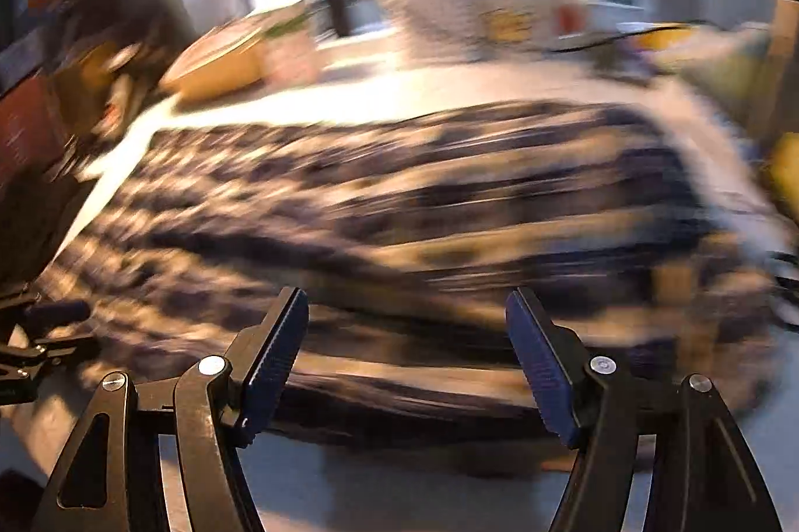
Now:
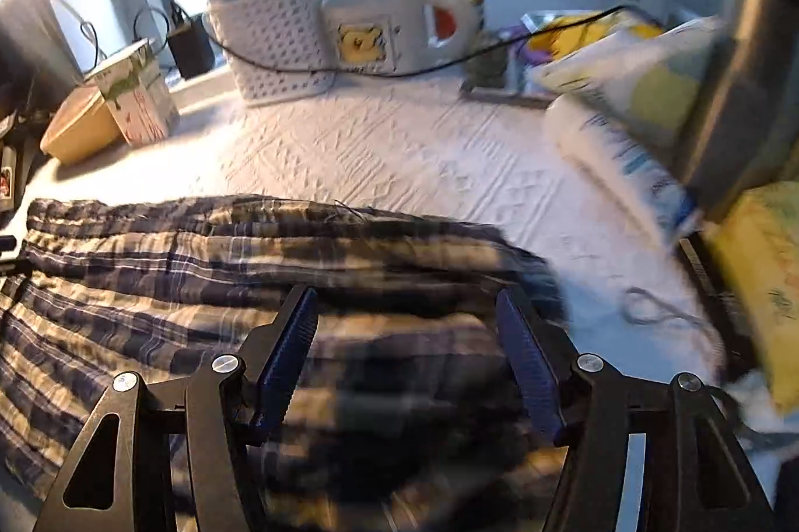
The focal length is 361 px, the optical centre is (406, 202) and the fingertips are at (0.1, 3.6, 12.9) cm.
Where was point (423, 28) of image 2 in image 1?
[556, 20]
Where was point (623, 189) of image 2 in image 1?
[714, 134]
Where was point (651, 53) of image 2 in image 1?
[725, 43]
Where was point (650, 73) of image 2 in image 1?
[726, 55]
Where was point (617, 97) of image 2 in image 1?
[703, 73]
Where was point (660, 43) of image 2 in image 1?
[732, 36]
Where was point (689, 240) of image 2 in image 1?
[760, 165]
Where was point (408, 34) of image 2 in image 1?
[546, 23]
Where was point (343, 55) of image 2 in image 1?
[492, 34]
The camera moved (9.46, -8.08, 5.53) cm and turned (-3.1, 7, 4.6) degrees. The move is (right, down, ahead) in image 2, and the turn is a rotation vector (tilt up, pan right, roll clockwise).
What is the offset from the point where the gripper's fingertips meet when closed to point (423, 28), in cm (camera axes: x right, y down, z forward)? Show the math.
Same point in image 1: (556, 20)
Lens distortion: too large to triangulate
Depth ≈ 29.8 cm
Right of the camera ≈ 1.6 cm
Down from the camera ≈ -15.7 cm
Offset = (right, down, depth) − fingertips = (1.6, -15.7, 29.8) − (0.1, 3.6, 12.9) = (1.5, -19.3, 16.9) cm
If I closed now, would that point be between the fingertips? no
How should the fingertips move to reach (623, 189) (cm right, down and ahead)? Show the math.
Same point in image 1: (714, 134)
Lens distortion: too large to triangulate
Depth ≈ 18.5 cm
Right of the camera ≈ 12.9 cm
Down from the camera ≈ -0.8 cm
Offset = (right, down, depth) − fingertips = (12.9, -0.8, 18.5) − (0.1, 3.6, 12.9) = (12.8, -4.4, 5.6) cm
If I closed now, would that point be between the fingertips? no
